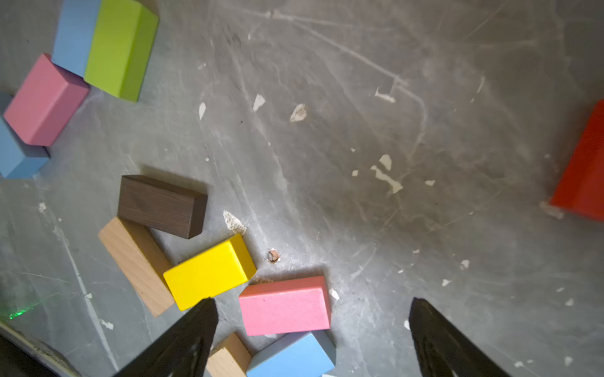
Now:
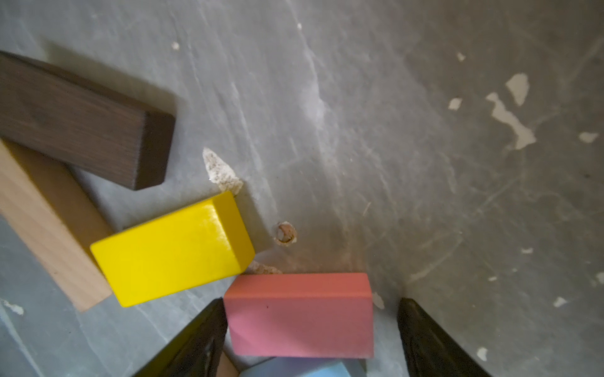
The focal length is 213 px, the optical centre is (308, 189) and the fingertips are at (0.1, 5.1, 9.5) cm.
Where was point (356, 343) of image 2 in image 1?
[318, 319]
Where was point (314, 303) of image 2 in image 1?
[291, 296]
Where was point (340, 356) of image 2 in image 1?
[309, 329]
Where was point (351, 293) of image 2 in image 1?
[312, 287]
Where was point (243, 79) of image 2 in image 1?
[243, 172]
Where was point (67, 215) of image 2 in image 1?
[149, 258]
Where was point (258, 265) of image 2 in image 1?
[258, 278]
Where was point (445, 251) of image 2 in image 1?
[368, 256]
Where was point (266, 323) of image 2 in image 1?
[264, 312]
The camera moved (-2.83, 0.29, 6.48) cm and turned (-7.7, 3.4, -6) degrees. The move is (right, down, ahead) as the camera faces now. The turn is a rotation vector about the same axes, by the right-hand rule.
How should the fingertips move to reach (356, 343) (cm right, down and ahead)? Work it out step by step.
Match in image 1: (318, 319)
Lens distortion: small
With the camera's turn undone = (318, 319) rotated by (7.7, -3.4, 6) degrees = (294, 282)
Shift in x = 294 - 356 = -62 px
Pixels from centre = 294 - 308 = -14 px
Depth = (focal length * move right - pixels from centre * move ahead) / shift = (213 * (-2.83) - (-14) * 6.48) / (-62) = (-602.79 - (-90.72)) / (-62) = -512.07 / (-62) = 8.3 cm
Right of the camera ~ 1.8 cm
Down from the camera ~ 5.6 cm
From the fingertips = (right, down, depth) - fingertips = (1.8, 5.6, 8.3) - (0.1, 5.1, 9.5) = (1.7, 0.5, -1.2) cm
Between the fingers? yes
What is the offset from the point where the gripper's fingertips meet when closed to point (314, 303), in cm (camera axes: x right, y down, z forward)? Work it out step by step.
Match in image 1: (291, 296)
Lens distortion: small
With the camera's turn undone = (291, 296) rotated by (7.7, -3.4, 6) degrees = (270, 260)
Shift in x = 270 - 314 = -44 px
Pixels from centre = 270 - 308 = -38 px
Depth = (focal length * move right - pixels from centre * move ahead) / shift = (213 * (-2.83) - (-38) * 6.48) / (-44) = (-602.79 - (-246.24)) / (-44) = -356.55 / (-44) = 8.1 cm
Right of the camera ~ 0.2 cm
Down from the camera ~ 4.1 cm
From the fingertips = (right, down, depth) - fingertips = (0.2, 4.1, 8.1) - (0.1, 5.1, 9.5) = (0.1, -1.0, -1.4) cm
Between the fingers? maybe
